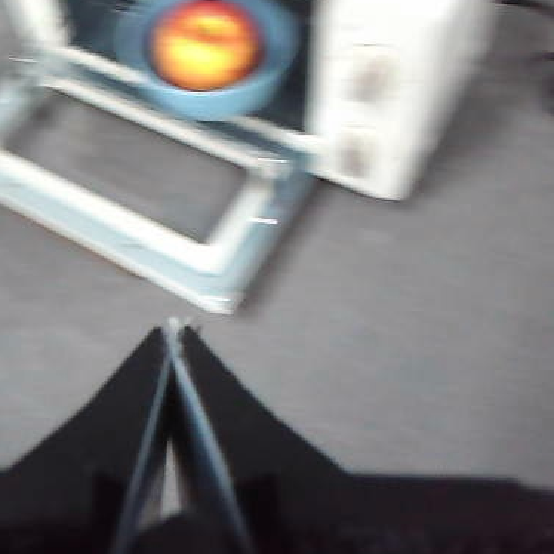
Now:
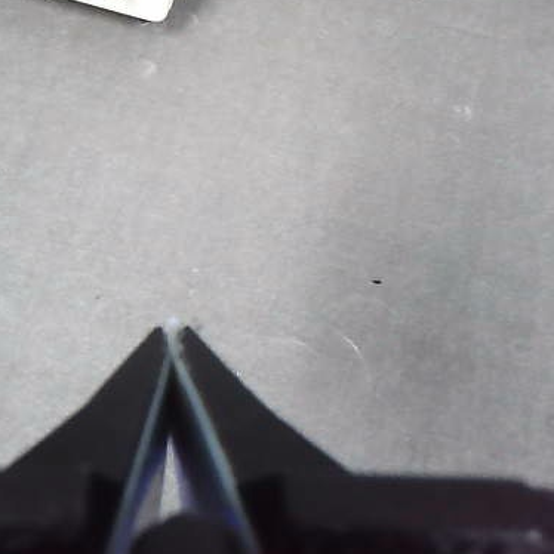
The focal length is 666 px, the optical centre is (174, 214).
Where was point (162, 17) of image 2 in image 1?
[402, 197]
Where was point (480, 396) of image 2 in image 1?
out of view
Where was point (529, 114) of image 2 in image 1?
out of view
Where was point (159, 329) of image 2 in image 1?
on the gripper
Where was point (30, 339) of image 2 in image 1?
hidden
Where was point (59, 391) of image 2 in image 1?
hidden
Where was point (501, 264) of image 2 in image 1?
out of view
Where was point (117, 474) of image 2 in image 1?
on the gripper
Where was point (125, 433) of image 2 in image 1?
on the gripper
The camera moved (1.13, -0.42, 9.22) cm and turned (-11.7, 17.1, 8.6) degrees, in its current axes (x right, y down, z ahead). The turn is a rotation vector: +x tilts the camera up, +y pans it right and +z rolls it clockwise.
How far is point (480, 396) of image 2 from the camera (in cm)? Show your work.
Match in image 1: out of view, so can't triangulate
Depth: about 39.2 cm
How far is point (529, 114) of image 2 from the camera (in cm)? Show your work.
Match in image 1: out of view, so can't triangulate
Depth: about 48.1 cm
